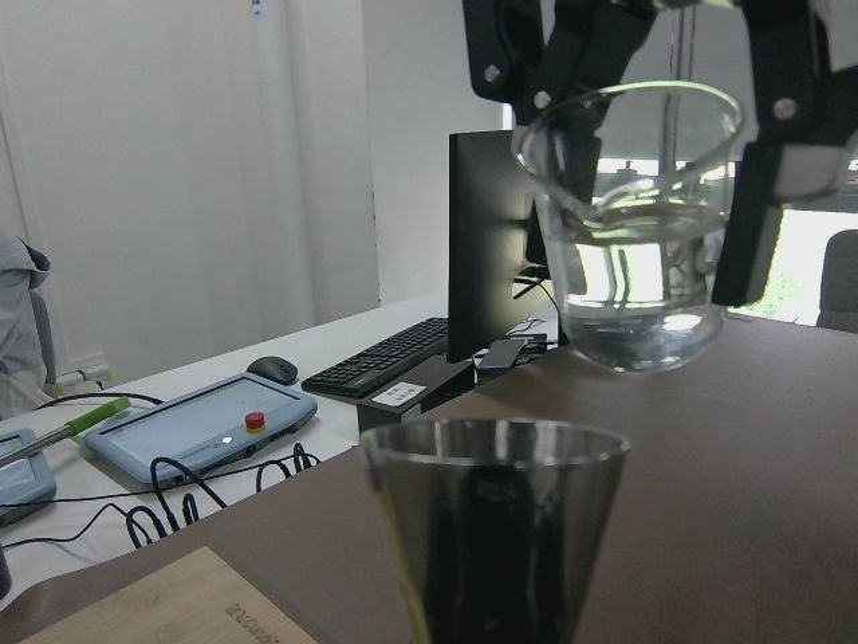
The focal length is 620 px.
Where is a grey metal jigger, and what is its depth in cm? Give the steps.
Location: (496, 506)
Edges: (388, 531), (601, 531)
Span in pixels = 601 - 388 = 213 px
Real span ≈ 4.2 cm
Distance from the camera = focal length · real span / span in pixels = 620 · 4.2 / 213 = 12.2 cm
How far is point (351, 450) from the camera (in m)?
0.72
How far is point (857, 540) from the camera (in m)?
0.54
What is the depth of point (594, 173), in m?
0.17
